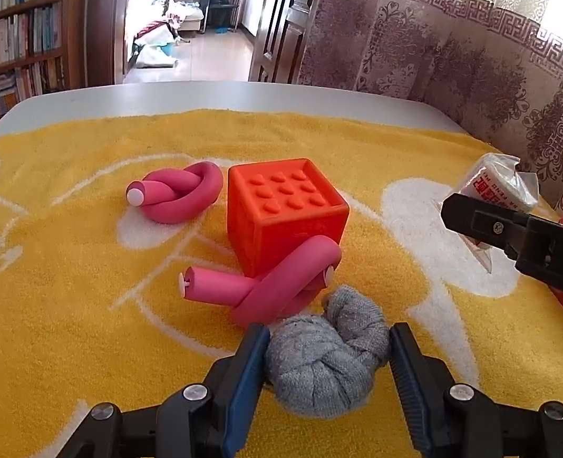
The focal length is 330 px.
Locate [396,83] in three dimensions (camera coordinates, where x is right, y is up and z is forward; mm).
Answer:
(207, 279, 540)

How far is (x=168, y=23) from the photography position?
250.8cm

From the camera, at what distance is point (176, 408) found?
0.230 ft

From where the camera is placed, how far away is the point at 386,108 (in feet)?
1.582

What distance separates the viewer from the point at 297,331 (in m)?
0.106

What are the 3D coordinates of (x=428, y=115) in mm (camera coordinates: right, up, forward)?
(254, 206, 509)

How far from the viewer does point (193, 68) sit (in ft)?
8.519

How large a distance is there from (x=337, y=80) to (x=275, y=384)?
813 mm

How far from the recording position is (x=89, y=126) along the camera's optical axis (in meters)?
0.305

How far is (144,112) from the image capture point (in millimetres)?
350

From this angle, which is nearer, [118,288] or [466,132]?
[118,288]

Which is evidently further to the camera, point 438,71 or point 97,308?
point 438,71

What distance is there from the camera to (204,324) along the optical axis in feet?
0.531

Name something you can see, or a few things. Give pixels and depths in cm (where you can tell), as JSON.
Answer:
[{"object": "white table", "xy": [217, 95], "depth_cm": 41.2}, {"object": "grey rolled sock", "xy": [324, 362], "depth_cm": 9.6}, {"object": "orange studded cube", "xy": [283, 212], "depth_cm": 16.3}, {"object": "yellow towel", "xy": [35, 297]}]

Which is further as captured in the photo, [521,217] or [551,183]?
[551,183]

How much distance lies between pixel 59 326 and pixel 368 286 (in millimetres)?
188

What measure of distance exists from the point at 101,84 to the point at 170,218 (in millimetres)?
1528

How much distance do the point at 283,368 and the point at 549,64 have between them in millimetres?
541
